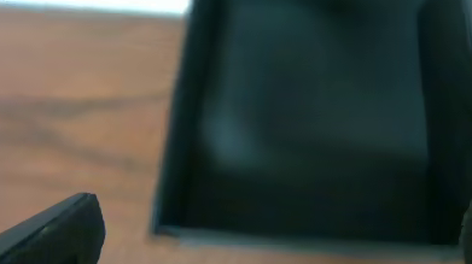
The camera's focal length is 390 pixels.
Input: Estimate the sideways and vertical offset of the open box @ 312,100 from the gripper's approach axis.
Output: right 0.03 m / down 0.08 m
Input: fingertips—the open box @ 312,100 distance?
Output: 0.22 m
